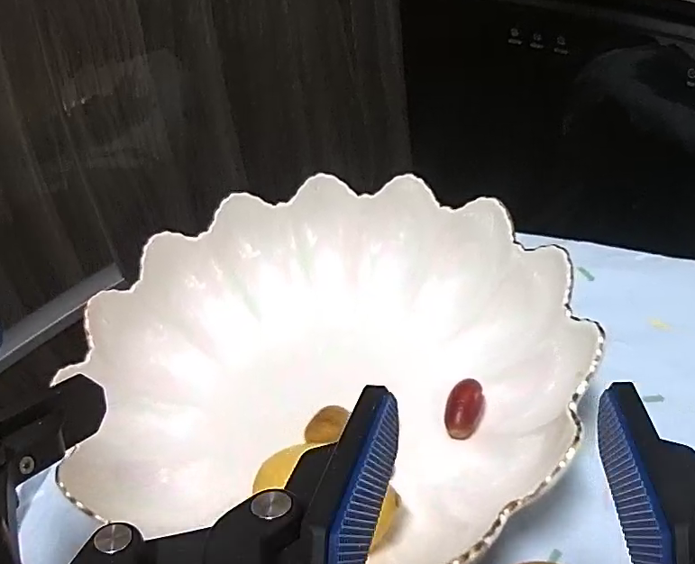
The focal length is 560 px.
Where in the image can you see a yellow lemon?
(278,466)

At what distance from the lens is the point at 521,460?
0.23 meters

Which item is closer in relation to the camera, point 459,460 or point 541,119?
point 459,460

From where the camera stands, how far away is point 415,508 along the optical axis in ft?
0.82

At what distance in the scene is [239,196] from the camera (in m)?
0.38

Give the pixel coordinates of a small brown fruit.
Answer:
[327, 425]

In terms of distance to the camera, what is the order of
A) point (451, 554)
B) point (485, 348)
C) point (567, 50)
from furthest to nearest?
1. point (567, 50)
2. point (485, 348)
3. point (451, 554)

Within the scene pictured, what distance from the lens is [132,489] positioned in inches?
9.96

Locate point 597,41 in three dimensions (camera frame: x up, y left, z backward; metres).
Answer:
(0.214, -0.211, -0.421)

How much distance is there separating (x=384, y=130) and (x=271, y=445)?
0.53 m

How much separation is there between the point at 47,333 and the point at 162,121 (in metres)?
0.26

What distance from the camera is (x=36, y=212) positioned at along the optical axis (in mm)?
491

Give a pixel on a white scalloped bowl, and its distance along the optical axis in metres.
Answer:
(309,299), 0.371 metres

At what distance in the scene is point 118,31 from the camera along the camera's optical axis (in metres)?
0.46

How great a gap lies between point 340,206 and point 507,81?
0.28 meters

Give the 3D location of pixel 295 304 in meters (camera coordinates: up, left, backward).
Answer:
(-0.015, 0.035, -0.370)

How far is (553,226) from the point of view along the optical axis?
588mm

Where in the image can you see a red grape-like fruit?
(464,409)

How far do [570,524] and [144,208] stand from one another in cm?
50.5

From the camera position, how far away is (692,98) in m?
0.37

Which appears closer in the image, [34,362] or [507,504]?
[507,504]
